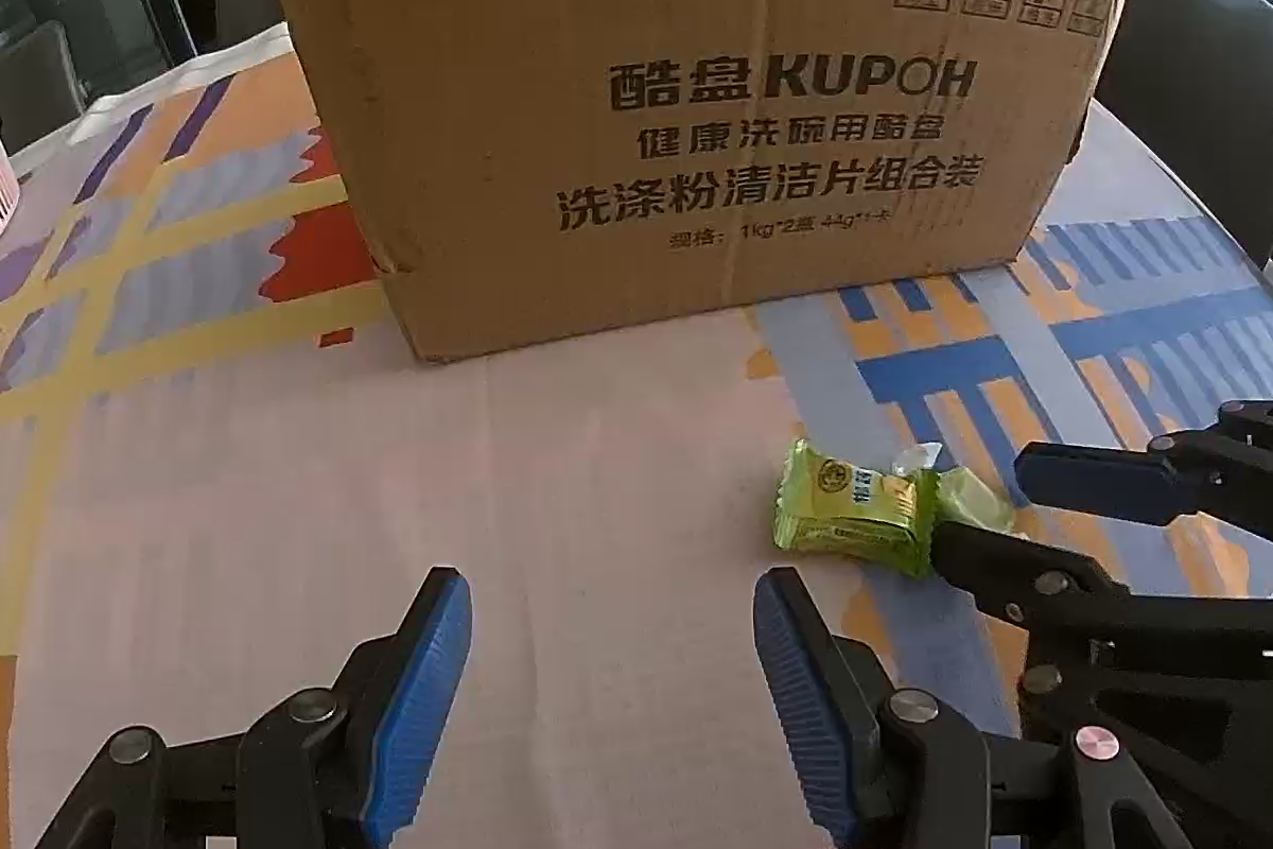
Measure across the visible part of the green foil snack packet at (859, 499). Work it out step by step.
Real size: about 2.3 cm
Opposite edges: (848, 555), (866, 468)
Size in the image = sqrt((866 - 848)^2 + (555 - 468)^2) = 89 px
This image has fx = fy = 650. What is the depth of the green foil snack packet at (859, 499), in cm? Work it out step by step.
Depth = focal length * real size / size in the image = 650 * 2.3 / 89 = 16.8 cm
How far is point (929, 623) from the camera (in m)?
0.149
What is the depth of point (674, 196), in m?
0.166
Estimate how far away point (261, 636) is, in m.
0.157
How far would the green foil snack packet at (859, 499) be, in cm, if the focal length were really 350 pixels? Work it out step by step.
Depth = focal length * real size / size in the image = 350 * 2.3 / 89 = 9.0 cm
